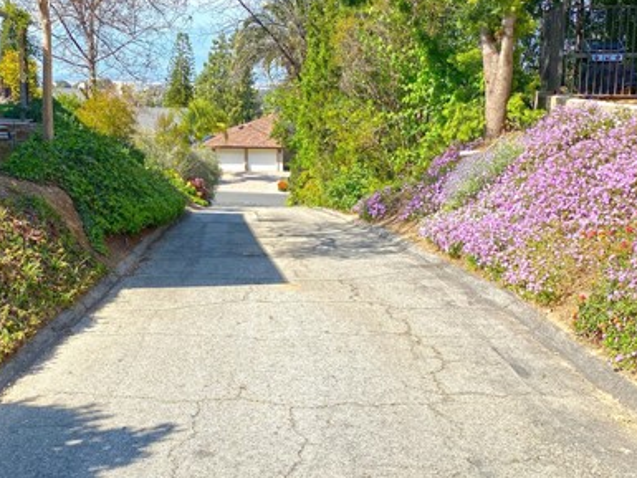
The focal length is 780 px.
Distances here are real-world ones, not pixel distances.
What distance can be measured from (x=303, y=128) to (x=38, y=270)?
18.5 m

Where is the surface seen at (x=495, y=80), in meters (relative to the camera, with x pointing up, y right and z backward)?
(2.86, 3.17, -14.31)

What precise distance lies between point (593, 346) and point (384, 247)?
6.13m

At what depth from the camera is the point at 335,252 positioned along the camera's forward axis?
39.6 ft

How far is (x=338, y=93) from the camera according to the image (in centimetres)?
2124

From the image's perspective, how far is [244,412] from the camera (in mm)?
5225

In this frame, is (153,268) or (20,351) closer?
(20,351)

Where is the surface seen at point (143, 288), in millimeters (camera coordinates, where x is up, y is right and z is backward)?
(-585, -2063, -9060)

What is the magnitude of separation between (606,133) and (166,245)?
6.78m

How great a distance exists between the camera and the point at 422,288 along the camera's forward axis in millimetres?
9223

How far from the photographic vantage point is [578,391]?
596 cm

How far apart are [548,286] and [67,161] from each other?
669cm

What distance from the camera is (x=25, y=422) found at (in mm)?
4962

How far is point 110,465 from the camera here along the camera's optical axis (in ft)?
14.4

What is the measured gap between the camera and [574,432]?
203 inches

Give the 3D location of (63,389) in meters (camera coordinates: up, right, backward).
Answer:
(-1.10, -1.86, -5.59)

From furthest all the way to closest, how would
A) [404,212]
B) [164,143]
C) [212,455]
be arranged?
[164,143] → [404,212] → [212,455]

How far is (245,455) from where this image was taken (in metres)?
4.57

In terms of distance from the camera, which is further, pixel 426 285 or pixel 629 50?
pixel 629 50

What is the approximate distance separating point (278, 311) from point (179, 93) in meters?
56.2

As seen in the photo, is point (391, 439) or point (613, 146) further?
point (613, 146)

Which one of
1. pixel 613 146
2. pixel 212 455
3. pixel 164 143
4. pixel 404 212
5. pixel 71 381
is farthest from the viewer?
pixel 164 143

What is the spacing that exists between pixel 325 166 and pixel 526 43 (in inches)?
337
